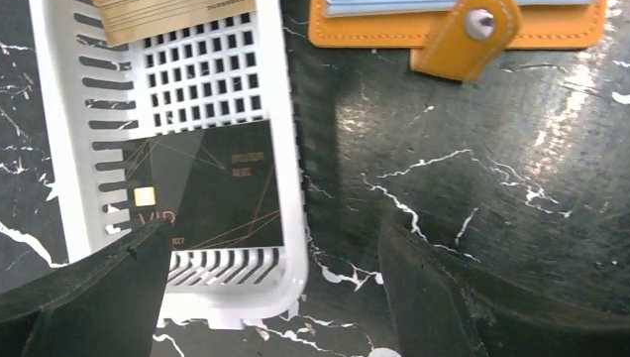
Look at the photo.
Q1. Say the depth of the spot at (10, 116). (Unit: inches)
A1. 9.1in

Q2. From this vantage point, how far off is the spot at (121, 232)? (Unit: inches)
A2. 7.7in

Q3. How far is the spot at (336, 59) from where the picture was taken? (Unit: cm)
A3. 18.2cm

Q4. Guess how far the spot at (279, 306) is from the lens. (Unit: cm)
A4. 15.2cm

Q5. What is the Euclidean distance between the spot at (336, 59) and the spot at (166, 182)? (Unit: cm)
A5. 9.4cm

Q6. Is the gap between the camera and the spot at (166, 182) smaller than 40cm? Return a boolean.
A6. True

